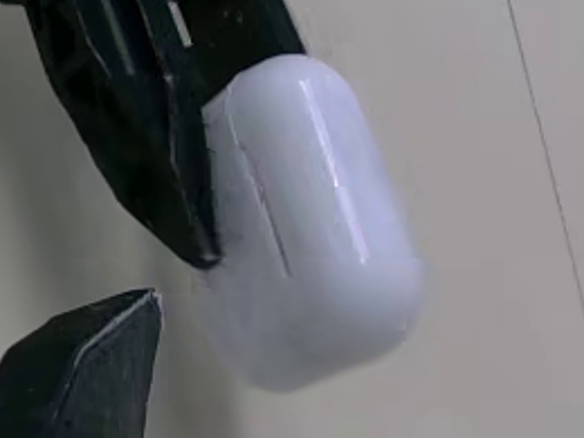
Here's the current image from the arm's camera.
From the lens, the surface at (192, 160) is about 14 cm away.
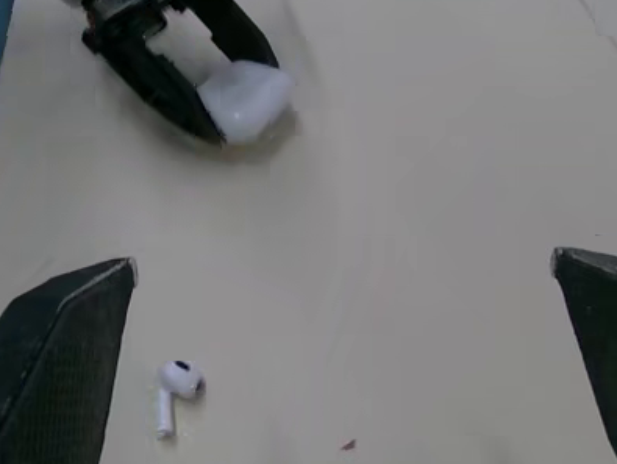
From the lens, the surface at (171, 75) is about 29 cm away.
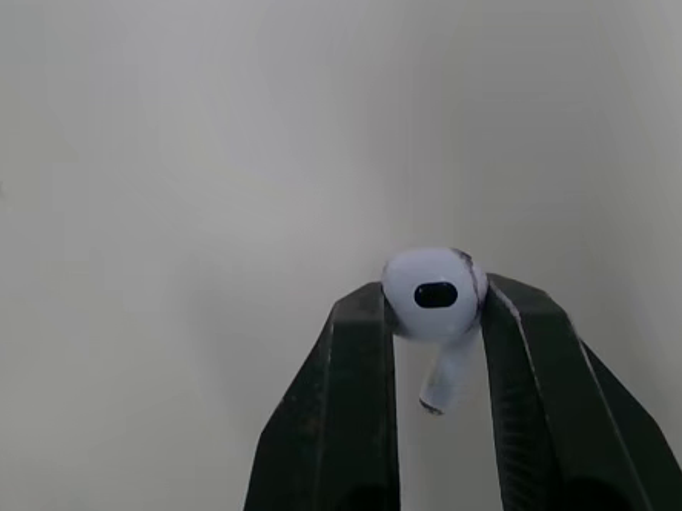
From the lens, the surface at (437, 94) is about 10 cm away.
